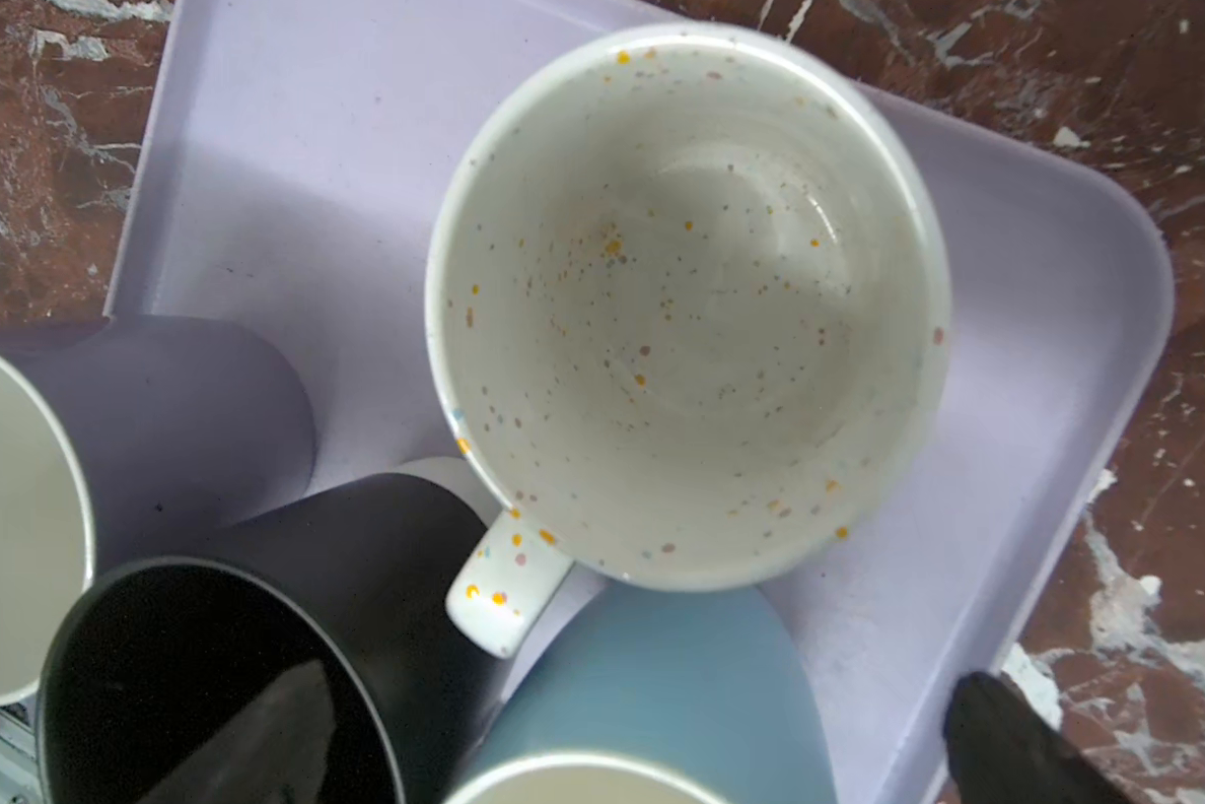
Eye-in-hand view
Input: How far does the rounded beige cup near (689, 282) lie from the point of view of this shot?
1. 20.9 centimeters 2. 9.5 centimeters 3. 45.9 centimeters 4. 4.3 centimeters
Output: 1
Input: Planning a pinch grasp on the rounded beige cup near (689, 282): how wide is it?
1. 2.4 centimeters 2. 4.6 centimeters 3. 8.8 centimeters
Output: 3
